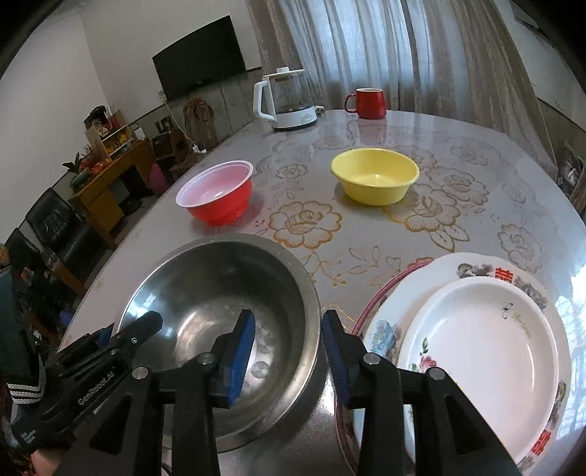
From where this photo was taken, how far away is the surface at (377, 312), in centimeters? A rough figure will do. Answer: About 13 centimeters.
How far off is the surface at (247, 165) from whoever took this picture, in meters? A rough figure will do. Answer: About 0.30 meters.
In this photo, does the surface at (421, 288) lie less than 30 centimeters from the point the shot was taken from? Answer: Yes.
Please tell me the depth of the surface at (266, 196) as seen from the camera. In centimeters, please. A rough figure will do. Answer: About 33 centimeters.
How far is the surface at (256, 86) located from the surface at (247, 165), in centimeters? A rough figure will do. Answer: About 33 centimeters.
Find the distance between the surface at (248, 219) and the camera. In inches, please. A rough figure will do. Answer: About 12 inches.
